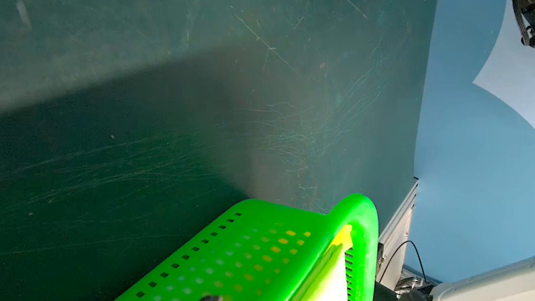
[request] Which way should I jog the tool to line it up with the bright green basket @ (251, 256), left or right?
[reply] left
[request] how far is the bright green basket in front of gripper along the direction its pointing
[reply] 69 mm
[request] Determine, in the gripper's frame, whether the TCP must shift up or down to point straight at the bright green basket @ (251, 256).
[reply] down
